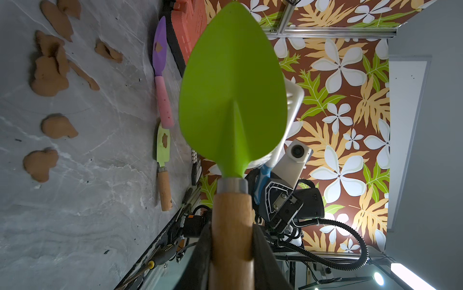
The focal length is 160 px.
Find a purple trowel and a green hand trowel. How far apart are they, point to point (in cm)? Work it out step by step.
Purple trowel: pixel (160, 45), depth ≈ 34.6 cm
Green hand trowel: pixel (232, 105), depth ≈ 10.4 cm
Gap across the image ≈ 23.0 cm
Depth gap = 34.6 - 10.4 = 24.2 cm
Distance = sqrt(gap across the image^2 + depth gap^2) = sqrt(23.0^2 + 24.2^2) = 33.4 cm
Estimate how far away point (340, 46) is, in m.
0.819
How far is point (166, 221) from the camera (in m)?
0.421
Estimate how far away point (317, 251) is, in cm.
81.0
